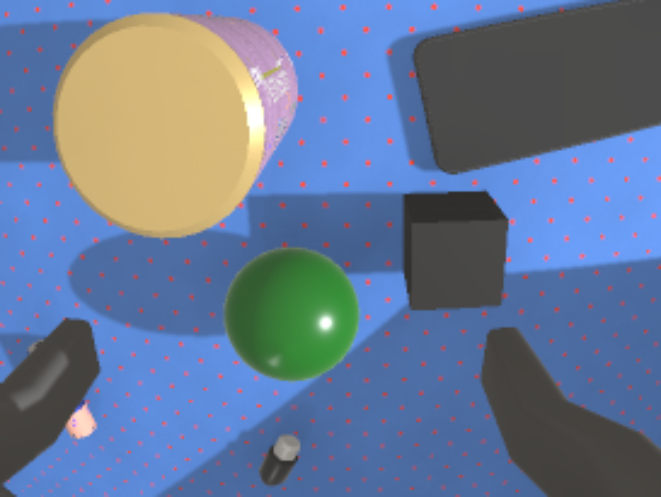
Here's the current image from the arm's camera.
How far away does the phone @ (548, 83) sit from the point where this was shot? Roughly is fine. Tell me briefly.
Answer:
About 25 centimeters from the camera.
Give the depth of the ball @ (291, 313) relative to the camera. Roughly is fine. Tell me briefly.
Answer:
Somewhere near 24 centimeters.
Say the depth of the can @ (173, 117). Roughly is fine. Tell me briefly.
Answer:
I'd say 16 centimeters.
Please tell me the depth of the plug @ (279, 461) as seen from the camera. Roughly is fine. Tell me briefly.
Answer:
Maybe 33 centimeters.
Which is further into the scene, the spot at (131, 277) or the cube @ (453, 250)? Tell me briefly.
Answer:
The spot at (131, 277) is the farther one.
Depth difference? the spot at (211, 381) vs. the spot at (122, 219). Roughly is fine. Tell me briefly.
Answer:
Something like 16 centimeters.
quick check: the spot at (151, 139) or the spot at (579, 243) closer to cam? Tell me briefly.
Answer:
The spot at (151, 139) sits closer.
